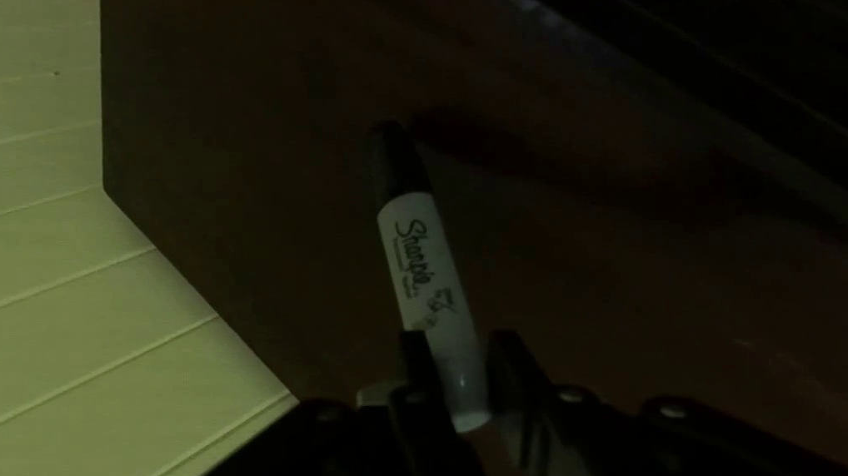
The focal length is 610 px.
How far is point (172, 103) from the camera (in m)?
0.381
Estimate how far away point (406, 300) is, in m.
0.185
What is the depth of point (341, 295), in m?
0.344
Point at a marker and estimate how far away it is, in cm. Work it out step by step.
Pixel: (418, 250)
Edge pixels: (393, 287), (455, 268)
Size in the image = √((455 - 393)² + (287 - 268)²) = 65 px
Real size ≈ 2.0 cm
Distance from the camera = focal length · real size / size in the image = 610 · 2.0 / 65 = 18.8 cm
